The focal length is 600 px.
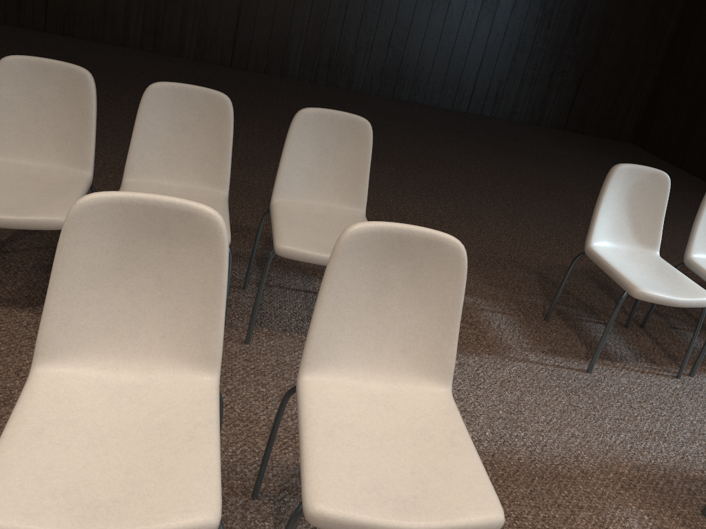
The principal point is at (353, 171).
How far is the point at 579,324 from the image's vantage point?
3.23 metres

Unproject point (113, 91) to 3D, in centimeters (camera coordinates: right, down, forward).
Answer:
(-213, -71, 538)

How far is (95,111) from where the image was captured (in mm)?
2439

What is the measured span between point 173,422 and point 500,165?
502 centimetres

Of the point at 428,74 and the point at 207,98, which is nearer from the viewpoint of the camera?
the point at 207,98

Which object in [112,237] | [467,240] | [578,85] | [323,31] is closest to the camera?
[112,237]

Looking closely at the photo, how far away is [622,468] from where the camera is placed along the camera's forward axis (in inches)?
88.1

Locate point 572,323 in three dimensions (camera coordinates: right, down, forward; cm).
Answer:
(117, 81, 322)

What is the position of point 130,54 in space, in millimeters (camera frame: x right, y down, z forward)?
(-2560, -1351, 6957)

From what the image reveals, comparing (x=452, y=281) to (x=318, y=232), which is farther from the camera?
(x=318, y=232)

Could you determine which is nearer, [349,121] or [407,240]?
[407,240]

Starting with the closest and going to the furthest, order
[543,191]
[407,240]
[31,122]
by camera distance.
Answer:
[407,240] → [31,122] → [543,191]

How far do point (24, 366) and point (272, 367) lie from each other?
0.86 m

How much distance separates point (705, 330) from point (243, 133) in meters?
3.58

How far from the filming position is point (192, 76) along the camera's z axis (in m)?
6.58

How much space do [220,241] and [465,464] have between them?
30.9 inches

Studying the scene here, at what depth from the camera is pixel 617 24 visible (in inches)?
322

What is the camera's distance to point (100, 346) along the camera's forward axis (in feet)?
4.80

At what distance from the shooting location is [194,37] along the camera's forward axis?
7316 mm

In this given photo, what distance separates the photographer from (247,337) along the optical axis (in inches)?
95.4

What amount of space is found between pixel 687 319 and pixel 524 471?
203cm

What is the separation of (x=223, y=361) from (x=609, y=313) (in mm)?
2261

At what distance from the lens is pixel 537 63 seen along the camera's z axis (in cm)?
817
